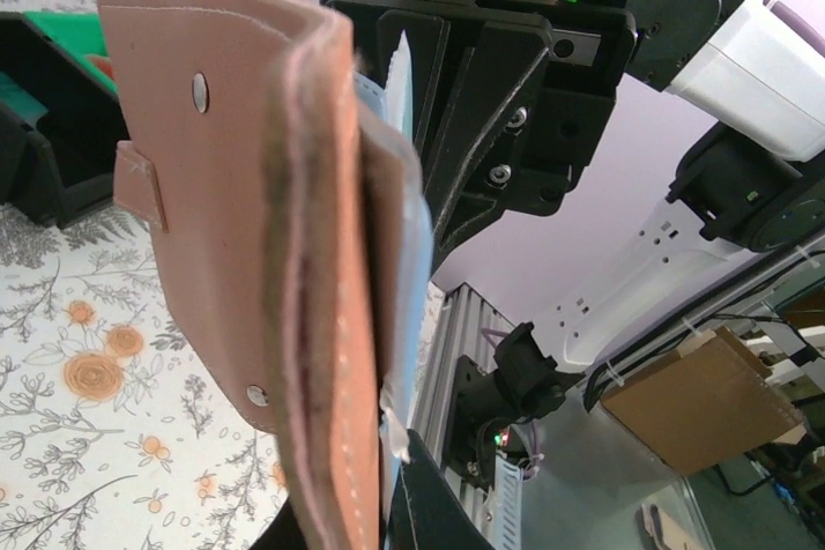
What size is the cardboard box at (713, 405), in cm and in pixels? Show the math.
True span ≈ 23.8 cm
Opposite edges: (650, 447), (767, 370)
Span in pixels = √((767 - 650)² + (447 - 370)²) = 140 px
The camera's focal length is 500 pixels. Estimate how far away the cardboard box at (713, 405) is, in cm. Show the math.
Depth = focal length × true span / span in pixels = 500 × 23.8 / 140 = 85.0 cm
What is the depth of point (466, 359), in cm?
69.6
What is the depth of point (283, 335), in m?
0.063
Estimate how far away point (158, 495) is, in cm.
33.3
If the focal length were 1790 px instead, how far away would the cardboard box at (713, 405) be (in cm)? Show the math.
Depth = focal length × true span / span in pixels = 1790 × 23.8 / 140 = 304.3 cm
